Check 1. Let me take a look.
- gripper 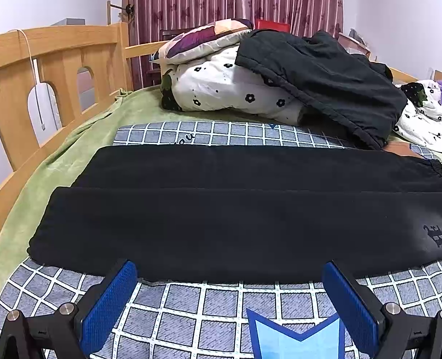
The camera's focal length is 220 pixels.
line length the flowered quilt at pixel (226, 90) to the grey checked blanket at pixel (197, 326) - 57 centimetres.
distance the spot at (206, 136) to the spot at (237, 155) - 12 centimetres.
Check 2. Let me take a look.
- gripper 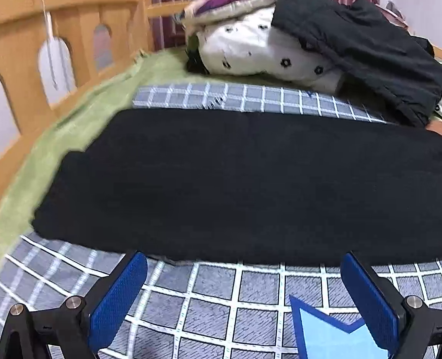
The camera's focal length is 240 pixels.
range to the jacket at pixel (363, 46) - 41 centimetres.
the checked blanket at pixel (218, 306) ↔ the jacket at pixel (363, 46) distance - 58 centimetres.
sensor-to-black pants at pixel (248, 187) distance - 28 centimetres.
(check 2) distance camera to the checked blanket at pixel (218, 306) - 19 centimetres.
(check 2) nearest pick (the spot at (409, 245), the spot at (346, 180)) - The spot at (409, 245).
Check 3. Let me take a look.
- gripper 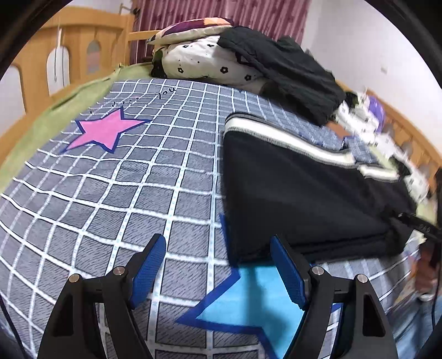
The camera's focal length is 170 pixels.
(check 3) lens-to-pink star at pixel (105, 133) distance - 24 centimetres.
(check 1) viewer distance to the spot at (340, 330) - 17 centimetres.
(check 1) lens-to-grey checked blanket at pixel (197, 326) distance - 19 centimetres.
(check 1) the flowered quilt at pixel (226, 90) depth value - 59 centimetres.
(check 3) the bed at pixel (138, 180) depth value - 18 centimetres.
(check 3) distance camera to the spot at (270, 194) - 17 centimetres.
